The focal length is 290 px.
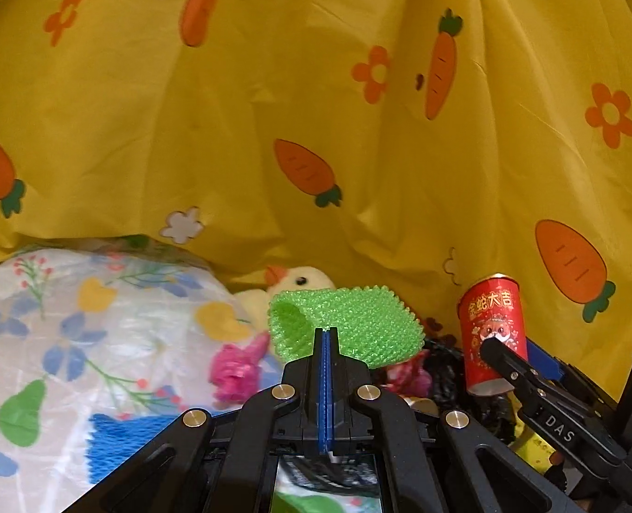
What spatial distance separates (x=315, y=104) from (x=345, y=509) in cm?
51.5

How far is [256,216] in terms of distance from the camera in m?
0.507

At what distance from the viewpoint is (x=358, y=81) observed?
0.335 m

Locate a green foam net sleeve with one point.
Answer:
(346,327)

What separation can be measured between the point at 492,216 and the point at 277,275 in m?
0.356

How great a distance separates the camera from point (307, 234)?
1.913ft

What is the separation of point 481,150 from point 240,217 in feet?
1.262

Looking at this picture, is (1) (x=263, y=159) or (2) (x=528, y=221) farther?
(1) (x=263, y=159)

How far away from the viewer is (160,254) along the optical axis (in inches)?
16.05

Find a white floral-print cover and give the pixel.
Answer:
(52,343)

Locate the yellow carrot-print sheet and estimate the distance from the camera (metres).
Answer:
[283, 111], 0.414 metres

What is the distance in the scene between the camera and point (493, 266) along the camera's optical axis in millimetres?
363

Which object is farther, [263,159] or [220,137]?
[263,159]

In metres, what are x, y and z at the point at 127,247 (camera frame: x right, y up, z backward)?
(-0.297, 0.016, -0.374)

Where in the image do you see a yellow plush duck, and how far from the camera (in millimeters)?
(293, 280), 475 millimeters

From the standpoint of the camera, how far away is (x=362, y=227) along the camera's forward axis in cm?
49.1

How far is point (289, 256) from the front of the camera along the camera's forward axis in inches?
23.80

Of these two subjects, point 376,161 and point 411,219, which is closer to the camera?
point 376,161

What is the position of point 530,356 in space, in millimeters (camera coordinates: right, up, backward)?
(180, -82, -175)

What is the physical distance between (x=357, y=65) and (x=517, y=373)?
0.391 m

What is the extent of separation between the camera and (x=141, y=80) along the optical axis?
0.705 ft
